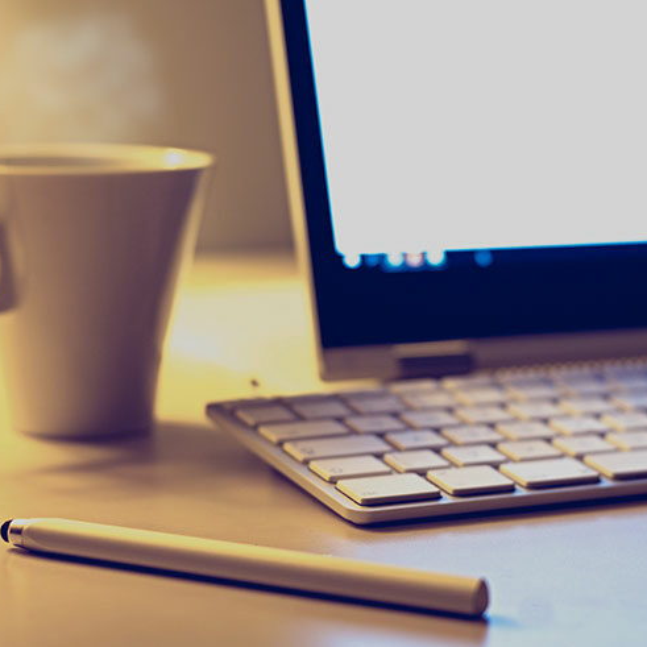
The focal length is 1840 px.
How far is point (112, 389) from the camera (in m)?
0.56
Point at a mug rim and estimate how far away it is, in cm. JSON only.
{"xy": [78, 153], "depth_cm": 61.7}
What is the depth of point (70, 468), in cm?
53.5
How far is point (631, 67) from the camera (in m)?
0.62
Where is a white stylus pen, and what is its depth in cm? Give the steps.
Location: (253, 563)
Edges: (0, 527), (486, 598)
Apparent span = √((486 − 0)² + (598 − 527)²) = 491 px
Physical span ≈ 12.0 cm
Depth = focal length × physical span ÷ apparent span = 1840 × 12.0 ÷ 491 = 45.0 cm
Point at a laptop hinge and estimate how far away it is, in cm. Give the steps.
Location: (432, 359)
Edges: (395, 360), (472, 357)
Apparent span = √((472 − 395)² + (360 − 357)²) = 77 px
Physical span ≈ 2.6 cm
Depth = focal length × physical span ÷ apparent span = 1840 × 2.6 ÷ 77 = 62.1 cm
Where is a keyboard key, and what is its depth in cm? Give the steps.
Location: (335, 447)
Edges: (285, 450), (390, 446)
Apparent span = √((390 − 285)² + (450 − 446)²) = 105 px
Physical span ≈ 3.0 cm
Depth = focal length × physical span ÷ apparent span = 1840 × 3.0 ÷ 105 = 52.6 cm
